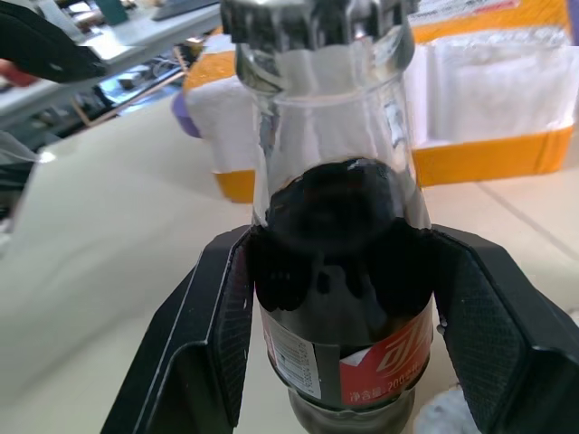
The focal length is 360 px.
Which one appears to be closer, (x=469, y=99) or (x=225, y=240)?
(x=225, y=240)

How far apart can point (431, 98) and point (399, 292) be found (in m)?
0.18

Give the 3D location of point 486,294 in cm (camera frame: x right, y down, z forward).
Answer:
(3.7, 1.4, 6.4)

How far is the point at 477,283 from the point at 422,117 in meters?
0.19

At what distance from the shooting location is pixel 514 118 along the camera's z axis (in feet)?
0.73

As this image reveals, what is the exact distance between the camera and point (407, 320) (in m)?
0.08

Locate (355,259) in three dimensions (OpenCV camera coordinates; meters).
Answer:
(0.015, 0.009, 0.076)

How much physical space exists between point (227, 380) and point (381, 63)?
65mm

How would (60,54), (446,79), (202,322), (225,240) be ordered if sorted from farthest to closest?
1. (446,79)
2. (60,54)
3. (225,240)
4. (202,322)

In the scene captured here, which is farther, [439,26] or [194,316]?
[439,26]

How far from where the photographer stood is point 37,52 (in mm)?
148

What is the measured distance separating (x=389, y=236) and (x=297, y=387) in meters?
0.05

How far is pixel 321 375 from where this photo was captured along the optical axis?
8.9cm

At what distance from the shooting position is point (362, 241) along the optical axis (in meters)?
0.07

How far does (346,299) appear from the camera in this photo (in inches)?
3.08

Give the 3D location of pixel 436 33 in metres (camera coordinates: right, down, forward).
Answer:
(0.088, -0.106, 0.206)

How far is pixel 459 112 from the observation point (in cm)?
22.4

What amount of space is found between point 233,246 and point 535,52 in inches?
8.36

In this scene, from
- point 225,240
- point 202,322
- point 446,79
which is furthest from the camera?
point 446,79

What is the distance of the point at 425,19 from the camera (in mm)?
224

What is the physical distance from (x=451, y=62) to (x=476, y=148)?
62mm

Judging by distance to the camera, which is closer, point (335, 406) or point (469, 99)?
point (335, 406)

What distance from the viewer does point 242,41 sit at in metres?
0.07
